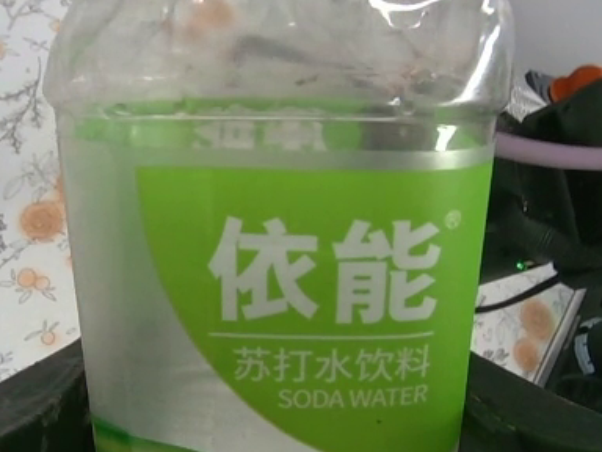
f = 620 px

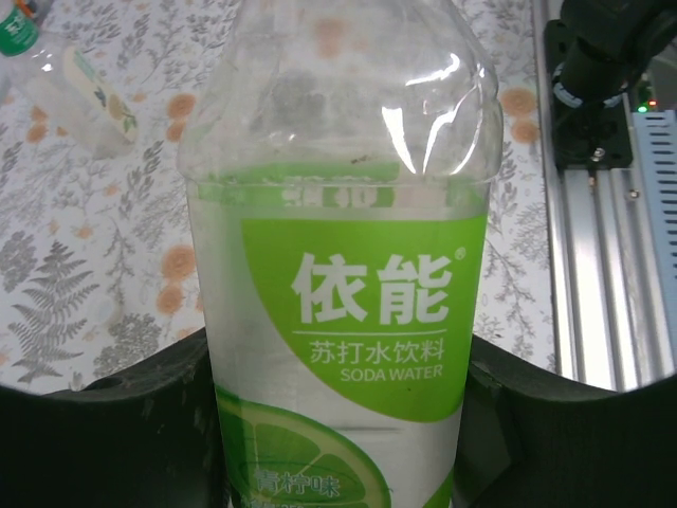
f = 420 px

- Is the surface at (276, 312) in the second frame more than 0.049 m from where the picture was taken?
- yes
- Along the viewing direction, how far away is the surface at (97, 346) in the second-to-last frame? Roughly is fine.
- 0.08 m
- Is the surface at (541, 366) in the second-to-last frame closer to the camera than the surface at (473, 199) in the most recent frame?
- no
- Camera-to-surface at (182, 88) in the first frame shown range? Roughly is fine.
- 0.07 m
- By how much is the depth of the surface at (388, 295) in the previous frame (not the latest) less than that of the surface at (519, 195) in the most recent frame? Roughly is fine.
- 0.34 m
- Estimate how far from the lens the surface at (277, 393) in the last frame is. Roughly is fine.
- 0.07 m
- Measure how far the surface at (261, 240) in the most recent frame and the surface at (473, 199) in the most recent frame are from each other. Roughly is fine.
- 0.04 m
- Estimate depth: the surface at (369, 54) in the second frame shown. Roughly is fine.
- 0.07 m
